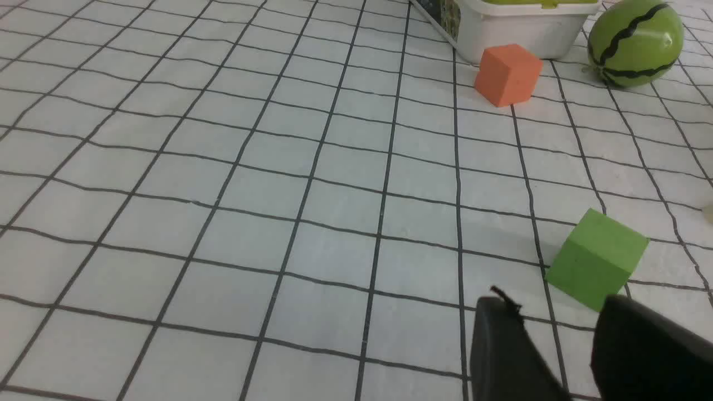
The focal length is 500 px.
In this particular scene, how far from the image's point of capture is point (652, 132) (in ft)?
1.376

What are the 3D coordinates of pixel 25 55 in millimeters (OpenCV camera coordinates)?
(-258, -117, 389)

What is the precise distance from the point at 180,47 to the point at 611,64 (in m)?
0.373

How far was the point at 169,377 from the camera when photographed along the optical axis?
21.8 cm

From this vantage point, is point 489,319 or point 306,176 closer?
point 489,319

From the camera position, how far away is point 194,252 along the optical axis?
27.0cm

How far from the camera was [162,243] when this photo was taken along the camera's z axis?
0.272 meters

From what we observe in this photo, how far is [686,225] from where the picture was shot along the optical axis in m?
0.338

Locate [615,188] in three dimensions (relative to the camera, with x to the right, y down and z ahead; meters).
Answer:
(0.181, -0.013, 0.357)

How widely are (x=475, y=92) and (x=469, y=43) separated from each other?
5.3cm

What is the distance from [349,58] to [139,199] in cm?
23.4

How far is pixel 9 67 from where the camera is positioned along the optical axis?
37.6 cm

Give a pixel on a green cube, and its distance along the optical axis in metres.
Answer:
[597, 259], 0.260 metres

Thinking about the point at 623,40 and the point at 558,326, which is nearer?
the point at 558,326

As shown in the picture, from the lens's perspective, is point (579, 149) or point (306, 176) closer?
point (306, 176)

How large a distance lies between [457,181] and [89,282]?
0.226 meters

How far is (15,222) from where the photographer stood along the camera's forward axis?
27.0 centimetres

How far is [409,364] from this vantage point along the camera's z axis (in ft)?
0.779
